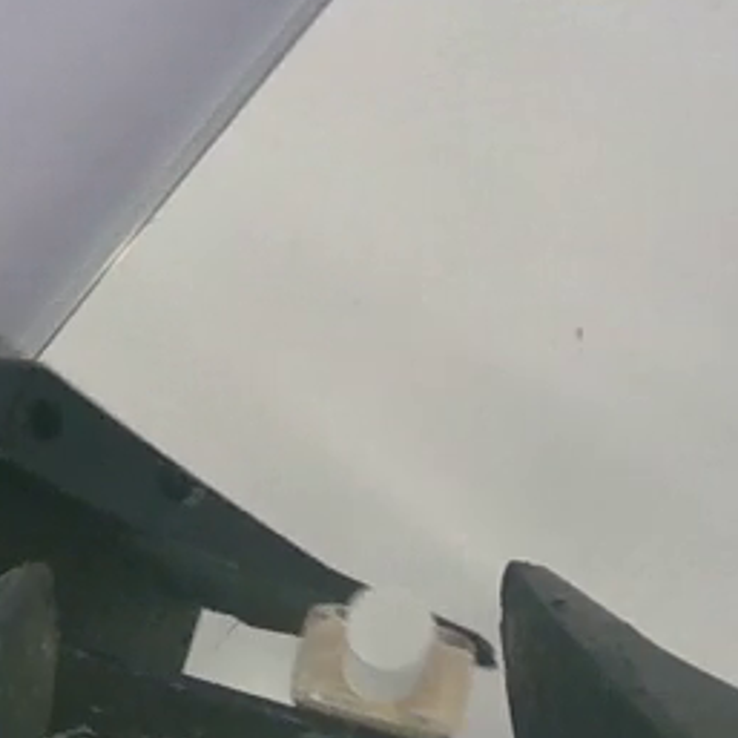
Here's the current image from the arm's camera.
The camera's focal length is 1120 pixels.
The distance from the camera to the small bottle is 222 millimetres.
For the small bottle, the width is 37 millimetres.
